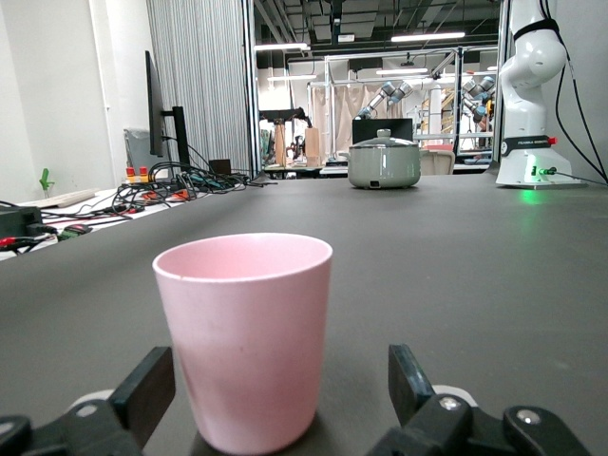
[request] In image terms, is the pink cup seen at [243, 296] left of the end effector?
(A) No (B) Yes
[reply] B
